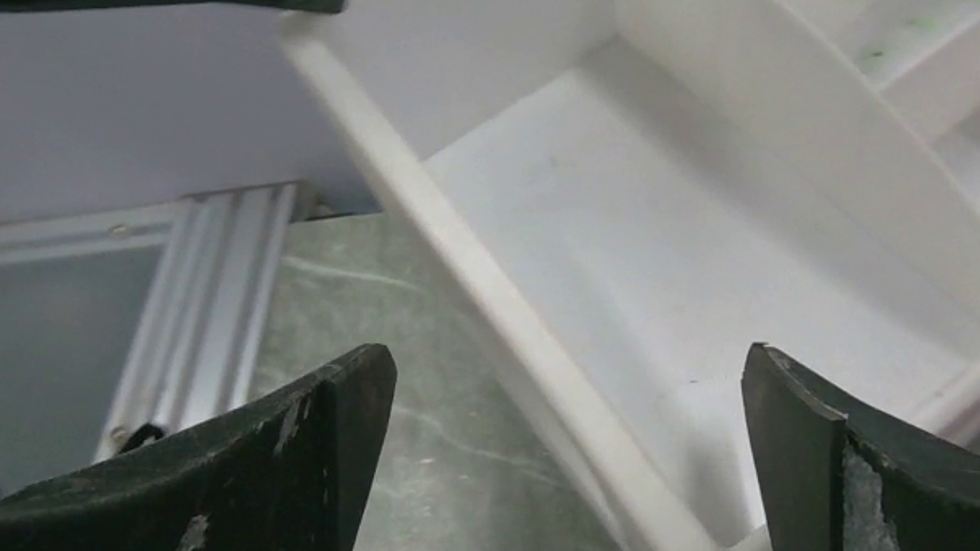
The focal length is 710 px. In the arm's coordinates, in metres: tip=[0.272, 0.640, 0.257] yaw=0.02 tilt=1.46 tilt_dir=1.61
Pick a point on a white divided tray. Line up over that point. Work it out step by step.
White divided tray: at (828, 121)
Spot straight below the gripper: (567, 363)
Error right in the image: about 0.064 m
Error up in the image: about 0.064 m
Image right, in the arm's axes = (cos(yaw), sin(yaw)) = (cos(0.02), sin(0.02)) = (1.000, 0.020)
Image up, in the arm's axes = (-sin(yaw), cos(yaw)) = (-0.020, 1.000)
Move = error right * image right + error up * image up = 0.064 * (1.000, 0.020) + 0.064 * (-0.020, 1.000) = (0.063, 0.065) m
Target = tip + move = (0.272, 0.640) + (0.063, 0.065) = (0.335, 0.705) m
Distance to move = sqrt(0.063^2 + 0.065^2) = 0.091 m
Lined up already (within 0.02 m)? 0.091 >= 0.02, so no
